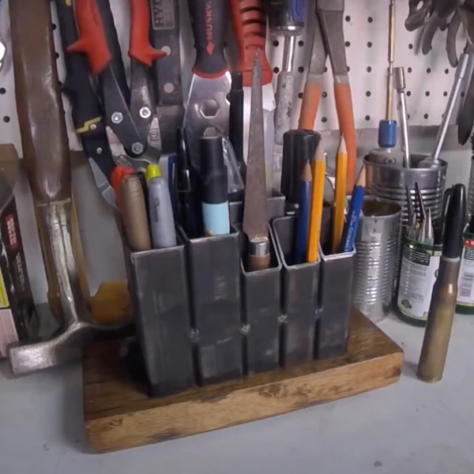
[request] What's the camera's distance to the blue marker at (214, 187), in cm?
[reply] Around 48.9 cm.
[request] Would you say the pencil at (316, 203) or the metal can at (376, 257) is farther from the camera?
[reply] It's the metal can.
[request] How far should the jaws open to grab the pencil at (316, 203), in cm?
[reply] 0.8 cm wide.
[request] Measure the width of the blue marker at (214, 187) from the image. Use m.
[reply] About 0.016 m.
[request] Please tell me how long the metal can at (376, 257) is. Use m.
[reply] 0.100 m end to end.
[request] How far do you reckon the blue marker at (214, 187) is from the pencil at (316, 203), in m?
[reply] Roughly 0.072 m.
